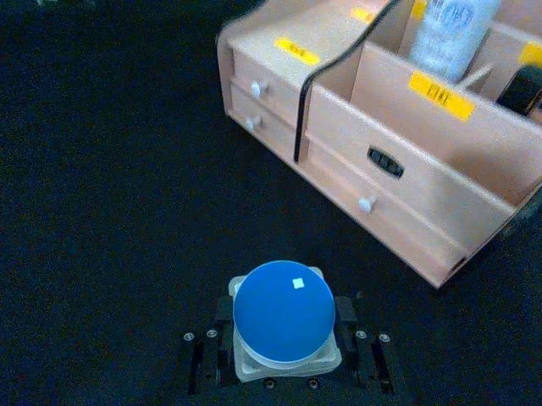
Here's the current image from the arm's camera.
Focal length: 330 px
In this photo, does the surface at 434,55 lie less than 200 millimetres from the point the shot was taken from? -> nope
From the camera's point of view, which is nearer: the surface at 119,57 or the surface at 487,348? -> surface at 487,348
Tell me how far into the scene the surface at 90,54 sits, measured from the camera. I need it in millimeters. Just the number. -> 443
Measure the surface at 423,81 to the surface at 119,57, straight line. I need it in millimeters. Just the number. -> 383
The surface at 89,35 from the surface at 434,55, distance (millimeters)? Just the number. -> 462
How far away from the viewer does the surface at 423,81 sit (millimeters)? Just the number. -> 243
